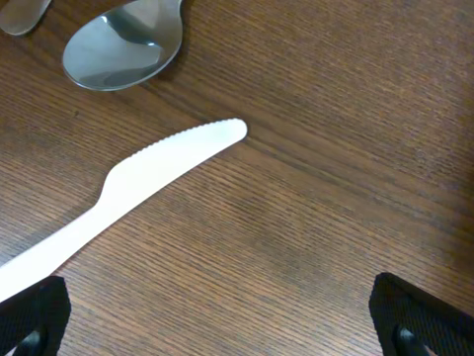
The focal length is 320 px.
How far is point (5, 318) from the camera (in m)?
0.069
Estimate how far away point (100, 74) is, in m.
0.143
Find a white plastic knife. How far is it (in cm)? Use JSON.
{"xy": [152, 168], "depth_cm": 16.0}
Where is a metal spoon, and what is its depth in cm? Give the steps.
Pixel: (120, 48)
Opposite edges: (63, 66), (182, 27)
Size in pixels = sqrt((182 - 63)^2 + (66 - 27)^2) = 125 px
True size: about 6.0 cm
Depth = focal length * true size / size in pixels = 320 * 6.0 / 125 = 15.4 cm
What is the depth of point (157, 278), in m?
0.160
